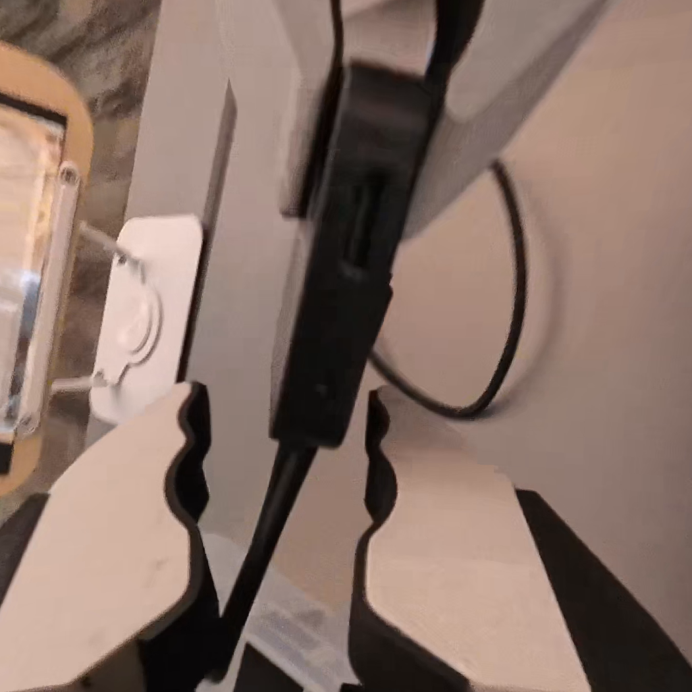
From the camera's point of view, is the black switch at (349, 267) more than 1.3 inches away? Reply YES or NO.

YES.

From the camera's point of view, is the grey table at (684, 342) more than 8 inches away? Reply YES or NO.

YES.

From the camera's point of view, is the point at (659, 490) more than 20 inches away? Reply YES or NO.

NO.

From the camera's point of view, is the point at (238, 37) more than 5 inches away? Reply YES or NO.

NO.

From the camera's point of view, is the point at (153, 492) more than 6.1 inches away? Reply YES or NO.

NO.

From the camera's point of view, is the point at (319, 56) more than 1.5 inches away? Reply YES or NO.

YES.

